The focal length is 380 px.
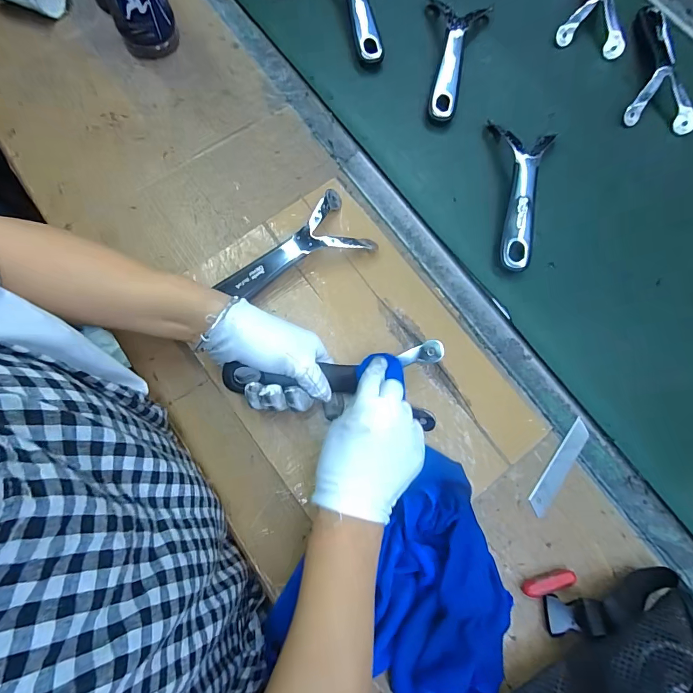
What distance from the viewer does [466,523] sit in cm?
33.2

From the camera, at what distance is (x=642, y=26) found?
1.704 feet

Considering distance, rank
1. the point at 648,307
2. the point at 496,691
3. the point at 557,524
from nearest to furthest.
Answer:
the point at 496,691, the point at 557,524, the point at 648,307

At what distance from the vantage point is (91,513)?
7.12 inches

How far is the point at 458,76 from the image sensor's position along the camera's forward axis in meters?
0.465

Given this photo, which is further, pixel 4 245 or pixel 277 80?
pixel 277 80

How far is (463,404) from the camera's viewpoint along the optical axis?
38.8 cm

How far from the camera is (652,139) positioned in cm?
47.7

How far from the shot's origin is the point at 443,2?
51.3 cm

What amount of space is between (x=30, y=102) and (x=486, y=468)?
67.3 cm

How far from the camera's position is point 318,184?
0.445 meters

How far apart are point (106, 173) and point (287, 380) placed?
0.346 m

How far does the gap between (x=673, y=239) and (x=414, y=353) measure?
1.155 feet

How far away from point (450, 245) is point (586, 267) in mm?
157

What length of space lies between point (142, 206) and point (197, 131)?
0.381ft

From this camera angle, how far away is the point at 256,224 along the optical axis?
43.2 centimetres

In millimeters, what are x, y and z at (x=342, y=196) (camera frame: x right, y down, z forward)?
(-4, -175, 440)

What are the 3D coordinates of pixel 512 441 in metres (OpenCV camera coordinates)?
(0.167, 0.096, 0.380)

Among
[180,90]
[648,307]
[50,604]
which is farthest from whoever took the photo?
[180,90]

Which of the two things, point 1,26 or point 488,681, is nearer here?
point 488,681

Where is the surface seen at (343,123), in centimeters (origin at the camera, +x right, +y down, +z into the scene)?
(-0.4, -27.1, 46.1)

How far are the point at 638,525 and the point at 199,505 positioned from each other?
40.6 centimetres
